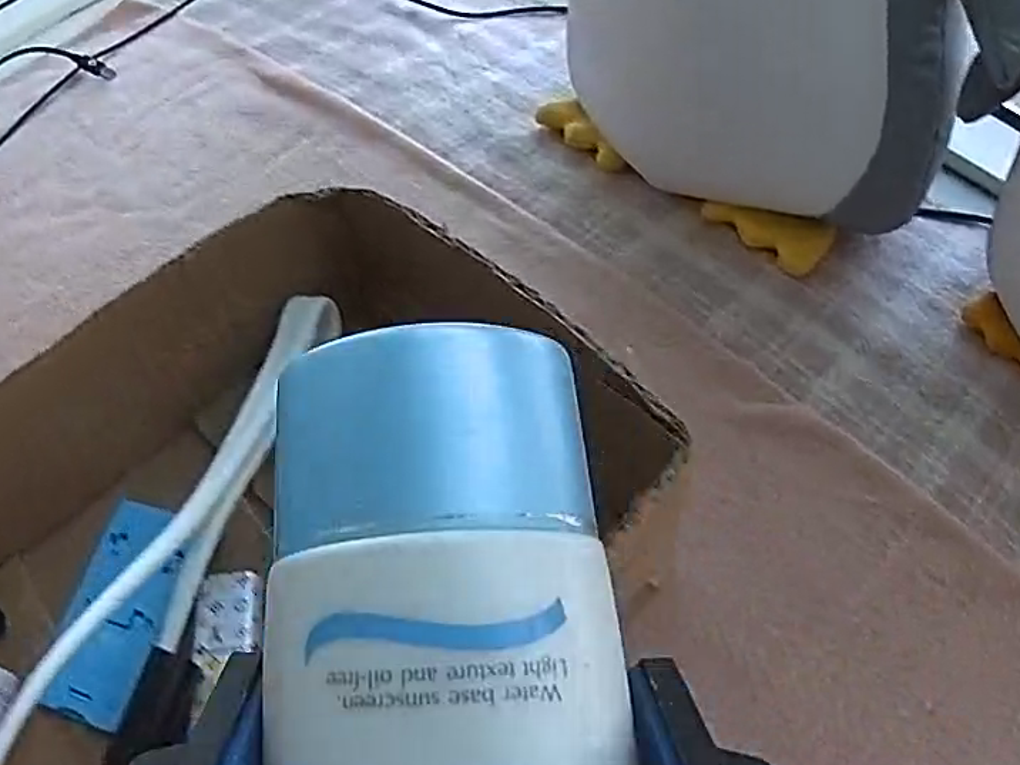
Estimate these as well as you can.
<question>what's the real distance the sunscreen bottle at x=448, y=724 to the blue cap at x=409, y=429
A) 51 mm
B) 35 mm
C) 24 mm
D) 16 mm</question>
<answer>B)</answer>
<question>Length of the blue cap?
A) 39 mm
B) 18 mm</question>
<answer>A)</answer>
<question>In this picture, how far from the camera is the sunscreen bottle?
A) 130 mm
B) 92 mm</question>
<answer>B)</answer>
